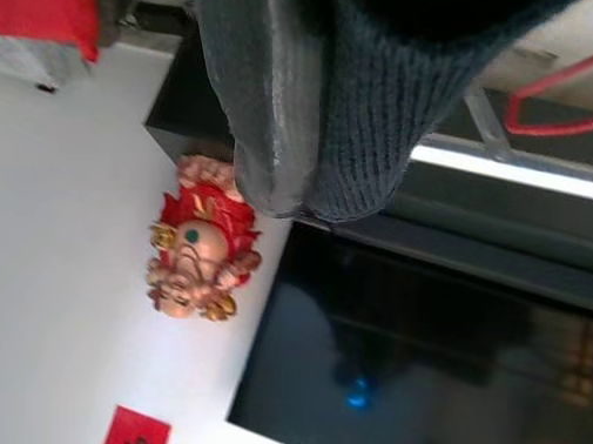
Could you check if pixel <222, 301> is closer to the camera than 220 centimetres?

Yes.

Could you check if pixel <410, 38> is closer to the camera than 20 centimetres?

Yes.

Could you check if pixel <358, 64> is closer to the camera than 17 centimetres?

Yes.

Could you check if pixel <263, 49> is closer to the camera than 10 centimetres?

Yes.

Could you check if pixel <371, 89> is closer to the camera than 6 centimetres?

No.

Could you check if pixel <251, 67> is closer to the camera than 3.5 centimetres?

No.

